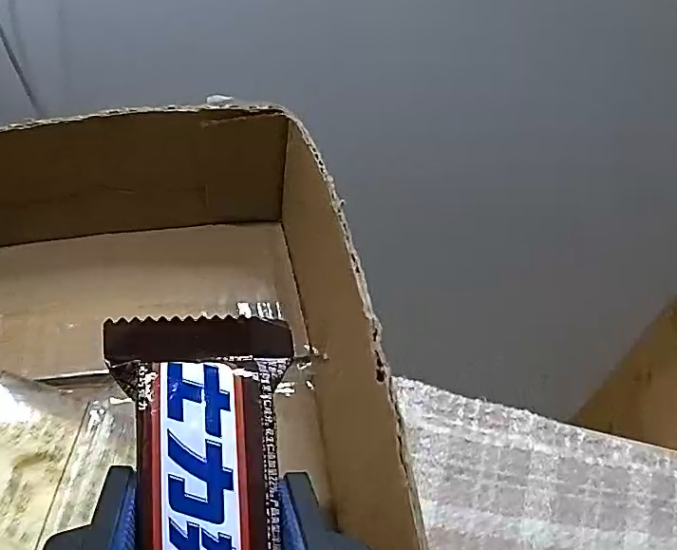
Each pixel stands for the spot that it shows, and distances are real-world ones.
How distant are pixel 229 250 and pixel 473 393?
698 millimetres

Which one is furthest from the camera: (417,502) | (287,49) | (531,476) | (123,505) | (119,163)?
(287,49)

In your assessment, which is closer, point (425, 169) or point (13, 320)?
point (13, 320)

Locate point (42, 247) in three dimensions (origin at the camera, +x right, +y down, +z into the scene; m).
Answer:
(-0.131, -0.015, 0.238)

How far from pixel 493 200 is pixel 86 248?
471mm

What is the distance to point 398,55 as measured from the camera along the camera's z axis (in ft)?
1.70

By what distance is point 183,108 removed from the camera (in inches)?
8.58

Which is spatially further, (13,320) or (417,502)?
(13,320)

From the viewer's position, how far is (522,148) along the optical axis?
55.9 centimetres

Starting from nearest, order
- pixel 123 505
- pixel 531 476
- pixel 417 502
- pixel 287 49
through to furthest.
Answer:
pixel 123 505, pixel 417 502, pixel 531 476, pixel 287 49

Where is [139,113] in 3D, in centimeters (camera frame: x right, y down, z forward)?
(-7.5, -6.5, 21.4)

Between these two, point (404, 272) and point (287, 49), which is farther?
point (404, 272)

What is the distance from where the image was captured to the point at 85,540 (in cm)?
8.1

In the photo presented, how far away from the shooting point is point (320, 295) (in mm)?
207

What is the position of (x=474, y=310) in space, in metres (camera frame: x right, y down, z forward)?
(0.177, 0.042, 0.745)

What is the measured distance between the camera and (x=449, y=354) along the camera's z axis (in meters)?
0.82

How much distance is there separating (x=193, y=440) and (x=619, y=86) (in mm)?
524

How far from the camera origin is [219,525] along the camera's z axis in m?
0.10

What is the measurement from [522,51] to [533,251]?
0.24 metres

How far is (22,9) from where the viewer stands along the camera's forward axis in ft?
1.75

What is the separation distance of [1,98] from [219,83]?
0.999 ft

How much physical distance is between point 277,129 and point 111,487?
16.4 centimetres

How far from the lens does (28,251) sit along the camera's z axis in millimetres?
236
